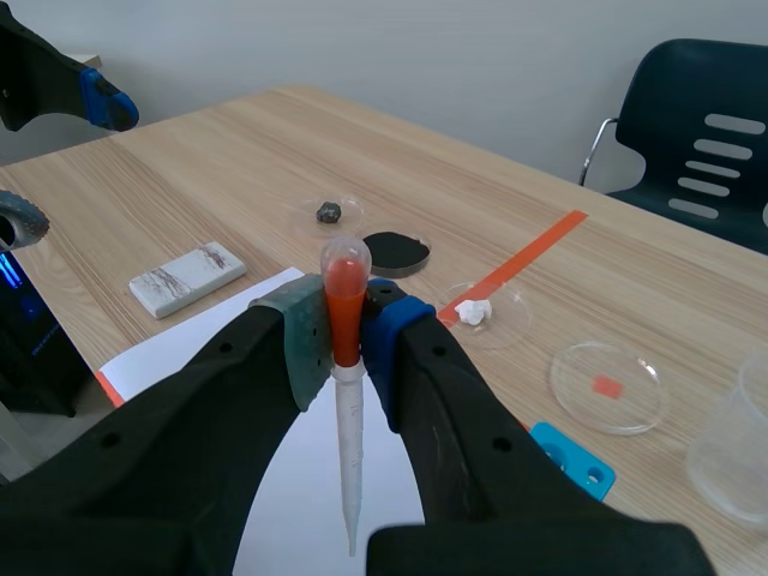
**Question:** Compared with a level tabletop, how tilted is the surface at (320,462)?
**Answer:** ~0°

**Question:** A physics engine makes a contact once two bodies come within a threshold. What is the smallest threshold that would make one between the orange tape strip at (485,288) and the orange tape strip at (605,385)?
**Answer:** ~12.9 centimeters

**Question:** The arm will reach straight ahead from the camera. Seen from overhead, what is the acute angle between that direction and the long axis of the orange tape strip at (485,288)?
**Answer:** ~46°

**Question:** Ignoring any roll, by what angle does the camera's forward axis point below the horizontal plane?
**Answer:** ~41°

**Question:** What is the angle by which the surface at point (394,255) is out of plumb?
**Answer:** ~88°

